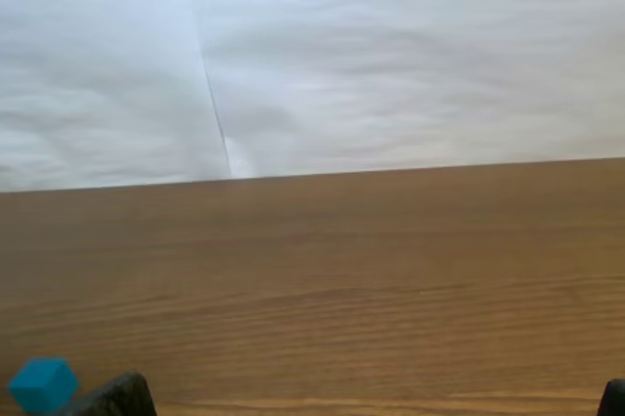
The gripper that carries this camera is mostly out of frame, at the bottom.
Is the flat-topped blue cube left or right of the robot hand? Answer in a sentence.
I'm going with left.
